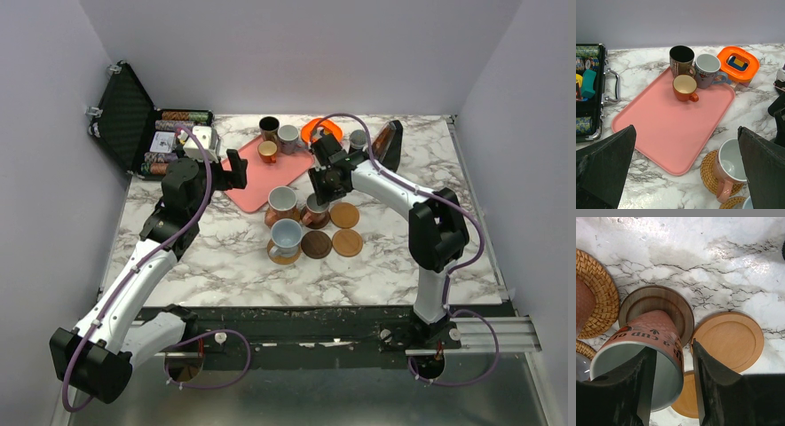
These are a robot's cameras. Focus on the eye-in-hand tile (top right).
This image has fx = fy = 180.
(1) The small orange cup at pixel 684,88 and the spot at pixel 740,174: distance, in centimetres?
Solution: roughly 24.6 centimeters
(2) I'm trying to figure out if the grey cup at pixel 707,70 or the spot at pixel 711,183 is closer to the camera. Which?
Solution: the spot at pixel 711,183
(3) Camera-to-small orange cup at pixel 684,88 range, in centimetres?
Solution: roughly 46.8 centimeters
